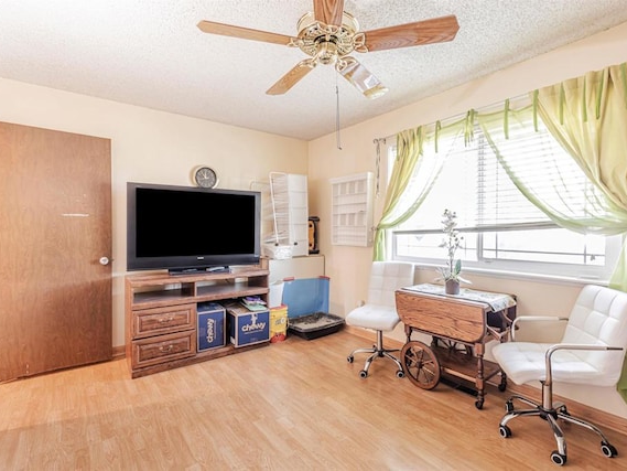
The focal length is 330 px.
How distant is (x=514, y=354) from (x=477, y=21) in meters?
2.04

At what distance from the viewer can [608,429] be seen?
2001 millimetres

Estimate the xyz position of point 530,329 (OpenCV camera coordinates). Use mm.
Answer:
(1592, 687, 2386)

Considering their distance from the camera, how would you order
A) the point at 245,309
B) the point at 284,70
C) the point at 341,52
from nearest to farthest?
1. the point at 341,52
2. the point at 284,70
3. the point at 245,309

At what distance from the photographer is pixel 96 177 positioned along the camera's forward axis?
9.92ft

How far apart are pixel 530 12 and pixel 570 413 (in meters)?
2.53

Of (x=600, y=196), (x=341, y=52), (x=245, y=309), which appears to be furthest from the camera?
(x=245, y=309)

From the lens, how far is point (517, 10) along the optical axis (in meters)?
1.84

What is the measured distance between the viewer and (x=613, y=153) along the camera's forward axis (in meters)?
1.96

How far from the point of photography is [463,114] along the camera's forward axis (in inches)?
110

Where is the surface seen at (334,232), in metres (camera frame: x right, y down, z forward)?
(0.26, -0.04, 4.09)

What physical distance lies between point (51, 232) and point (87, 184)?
0.49 metres

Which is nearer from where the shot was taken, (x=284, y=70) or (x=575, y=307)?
(x=575, y=307)

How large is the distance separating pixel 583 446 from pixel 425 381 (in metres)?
0.97

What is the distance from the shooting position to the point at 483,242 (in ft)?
8.97

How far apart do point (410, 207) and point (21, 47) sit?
322 centimetres

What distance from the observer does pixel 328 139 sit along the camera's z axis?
14.0 feet

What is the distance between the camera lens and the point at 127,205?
9.74 feet

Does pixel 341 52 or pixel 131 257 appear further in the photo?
pixel 131 257

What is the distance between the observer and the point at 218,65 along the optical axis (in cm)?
250

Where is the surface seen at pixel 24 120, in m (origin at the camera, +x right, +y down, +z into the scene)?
(-2.45, -0.97, 2.84)

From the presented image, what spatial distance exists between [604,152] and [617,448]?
1.72 m

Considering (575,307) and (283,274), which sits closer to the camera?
(575,307)
